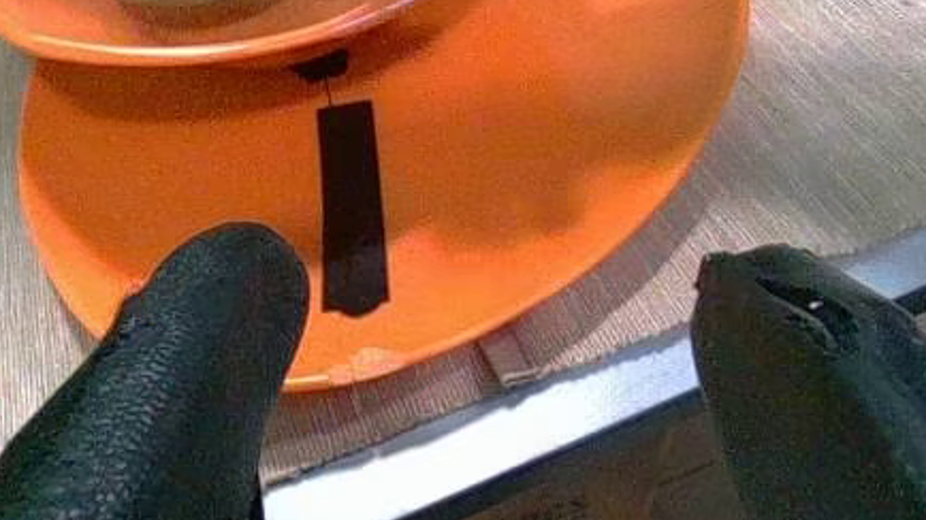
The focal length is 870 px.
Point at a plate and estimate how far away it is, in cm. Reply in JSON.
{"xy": [564, 109], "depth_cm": 25.0}
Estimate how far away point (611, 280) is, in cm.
22.0
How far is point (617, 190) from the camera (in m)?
0.22
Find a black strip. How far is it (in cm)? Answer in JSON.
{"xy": [353, 201], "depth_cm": 24.0}
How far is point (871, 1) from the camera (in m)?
0.28
